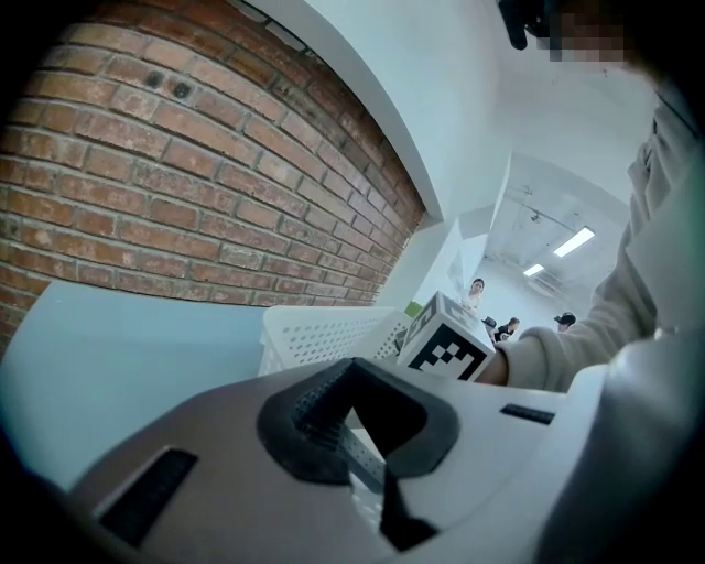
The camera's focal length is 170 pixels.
**Where along the depth axis is the basket at pixel (321, 331), counting from the camera? Say it as you would aloud.**
Two hundred twenty-six millimetres.

**Where along the depth axis is pixel (459, 282), counting from the camera? Say it as you would aloud.**
Three thousand twenty-two millimetres.

**Where along the depth axis is pixel (299, 325), counting from the camera? Say it as you would aloud.**
One hundred ninety millimetres.

